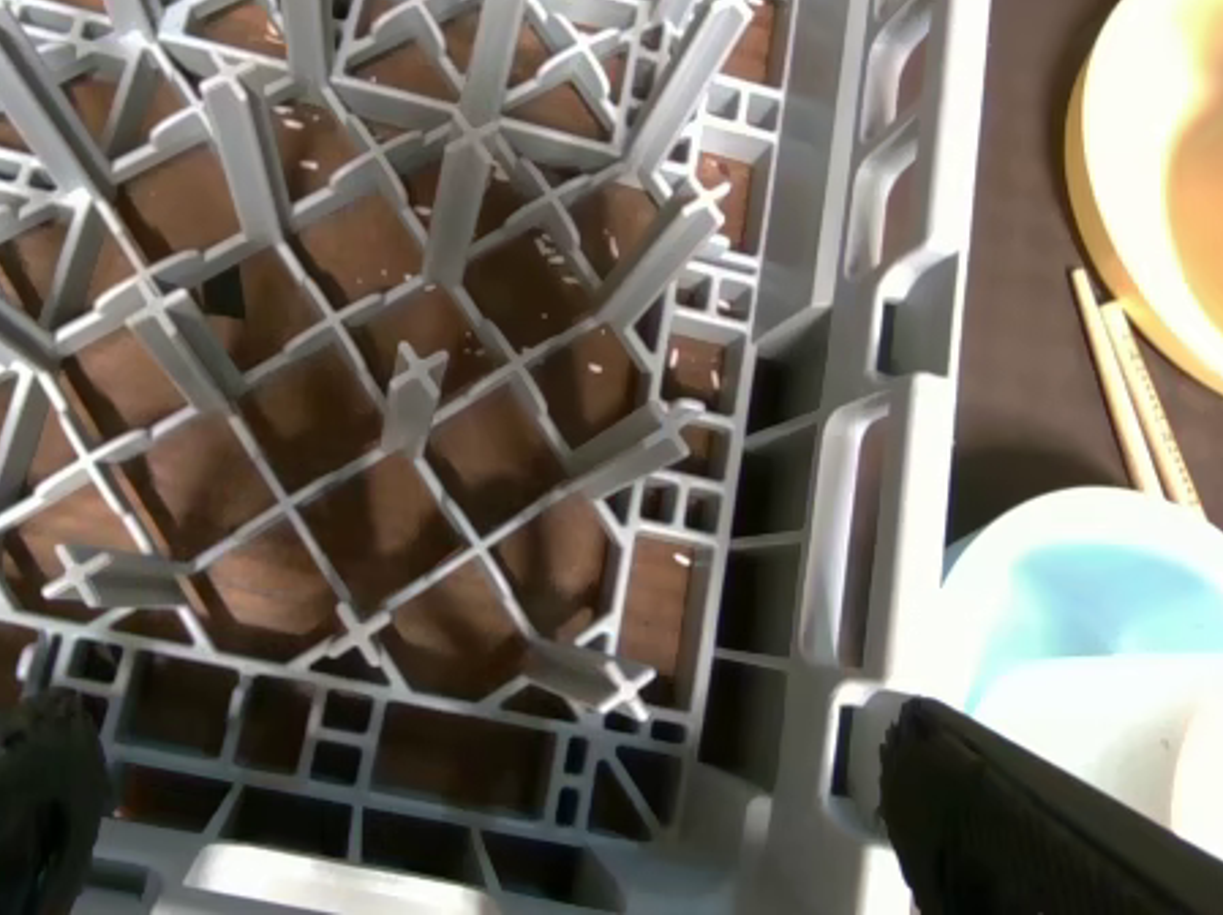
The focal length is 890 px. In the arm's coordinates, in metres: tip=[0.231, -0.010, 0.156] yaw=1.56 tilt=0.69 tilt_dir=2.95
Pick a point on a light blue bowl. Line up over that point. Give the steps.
Light blue bowl: at (1099, 575)
Where the gripper would land: (404, 669)
Gap right in the picture ~ 0.191 m
Gap up in the picture ~ 0.027 m
Picture right, in the arm's axes = (cos(yaw), sin(yaw)) = (cos(1.56), sin(1.56)) = (0.011, 1.000)
Picture up, in the arm's axes = (-sin(yaw), cos(yaw)) = (-1.000, 0.011)
Move = gap right * picture right + gap up * picture up = 0.191 * (0.011, 1.000) + 0.027 * (-1.000, 0.011) = (-0.025, 0.191) m
Goal = tip + move = (0.231, -0.010) + (-0.025, 0.191) = (0.206, 0.181) m
Length of the move = sqrt((-0.025)**2 + 0.191**2) = 0.193 m
Lined up before the move (within 0.02 m)? 0.193 >= 0.02, so no
